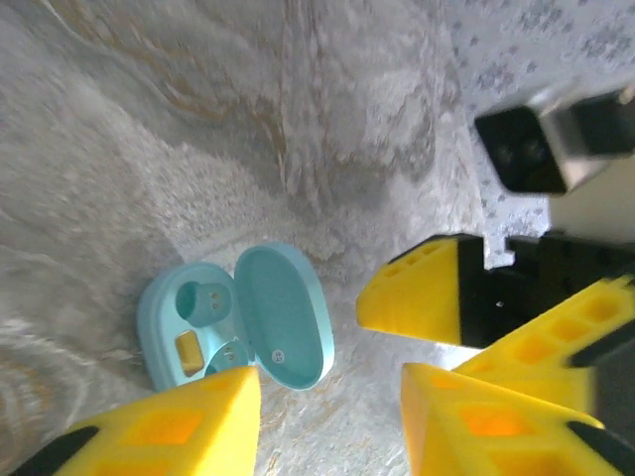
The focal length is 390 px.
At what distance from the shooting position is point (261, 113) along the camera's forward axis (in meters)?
0.202

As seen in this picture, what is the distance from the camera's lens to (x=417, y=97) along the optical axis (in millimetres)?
380

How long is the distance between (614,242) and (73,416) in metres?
0.204

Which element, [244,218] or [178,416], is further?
[244,218]

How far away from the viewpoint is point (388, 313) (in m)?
0.195

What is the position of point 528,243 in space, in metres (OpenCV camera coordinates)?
(0.102, 0.002, 0.192)

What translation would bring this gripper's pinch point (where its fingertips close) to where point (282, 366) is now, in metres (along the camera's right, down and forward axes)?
(-0.017, 0.016, 0.063)

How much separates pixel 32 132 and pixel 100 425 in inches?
3.92

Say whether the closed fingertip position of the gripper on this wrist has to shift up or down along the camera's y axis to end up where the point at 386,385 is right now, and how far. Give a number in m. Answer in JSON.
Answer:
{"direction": "down", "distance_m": 0.072}

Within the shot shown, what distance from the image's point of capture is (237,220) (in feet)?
0.601

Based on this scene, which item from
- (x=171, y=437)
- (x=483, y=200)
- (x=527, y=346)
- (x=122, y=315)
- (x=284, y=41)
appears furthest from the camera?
(x=483, y=200)

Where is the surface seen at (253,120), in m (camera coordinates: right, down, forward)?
(-0.035, -0.060, 0.197)

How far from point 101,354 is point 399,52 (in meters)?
0.341

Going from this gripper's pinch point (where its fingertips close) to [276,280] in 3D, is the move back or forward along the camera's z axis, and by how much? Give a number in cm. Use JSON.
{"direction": "forward", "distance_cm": 5.1}

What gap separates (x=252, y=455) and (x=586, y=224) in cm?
16.4

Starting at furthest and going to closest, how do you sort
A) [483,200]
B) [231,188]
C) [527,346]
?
[483,200]
[231,188]
[527,346]

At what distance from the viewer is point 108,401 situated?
13.0 centimetres

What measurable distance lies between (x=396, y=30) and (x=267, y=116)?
0.220 m

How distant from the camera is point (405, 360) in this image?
31.1cm

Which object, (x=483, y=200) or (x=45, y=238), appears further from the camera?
(x=483, y=200)

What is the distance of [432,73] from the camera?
16.61 inches

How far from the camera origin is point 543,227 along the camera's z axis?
0.567m

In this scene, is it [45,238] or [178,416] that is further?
[45,238]

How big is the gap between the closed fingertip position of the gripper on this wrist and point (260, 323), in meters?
0.070

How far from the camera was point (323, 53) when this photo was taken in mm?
255

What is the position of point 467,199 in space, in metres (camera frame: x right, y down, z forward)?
(0.183, -0.049, 0.489)

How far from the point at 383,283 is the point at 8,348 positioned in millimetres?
147
